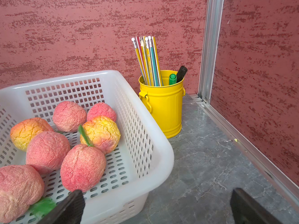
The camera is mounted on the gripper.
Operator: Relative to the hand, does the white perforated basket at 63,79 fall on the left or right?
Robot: left
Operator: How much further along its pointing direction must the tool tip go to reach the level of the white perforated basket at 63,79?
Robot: 29 centimetres
